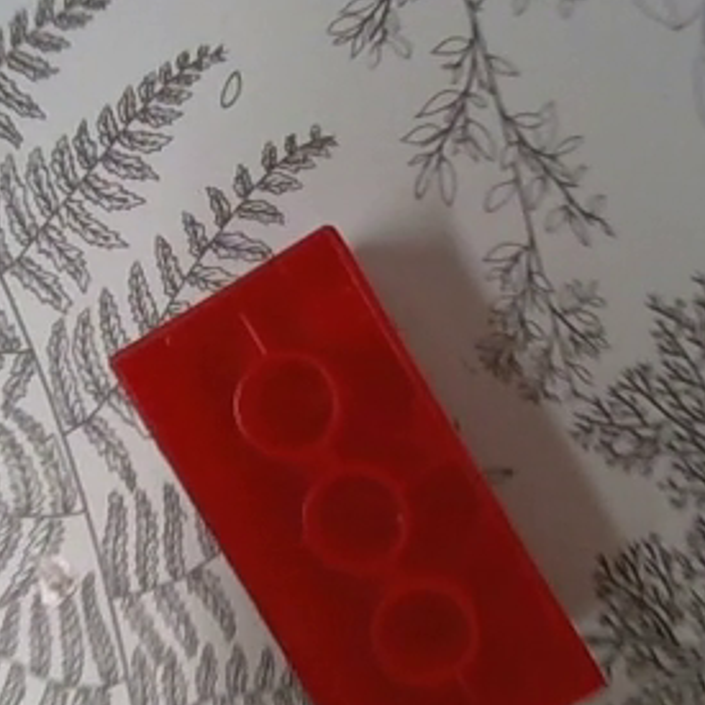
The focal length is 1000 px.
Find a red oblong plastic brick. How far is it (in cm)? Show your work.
Position in the image: (362, 531)
Edge pixels: (248, 585), (468, 454)
Apparent span = sqrt((468 - 248)^2 + (585 - 454)^2) = 256 px
Physical span ≈ 3.1 cm
Depth = focal length * physical span / apparent span = 1000 * 3.1 / 256 = 12.1 cm
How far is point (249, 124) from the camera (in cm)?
14.1
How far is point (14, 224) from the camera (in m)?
0.143
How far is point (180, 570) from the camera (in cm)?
14.3
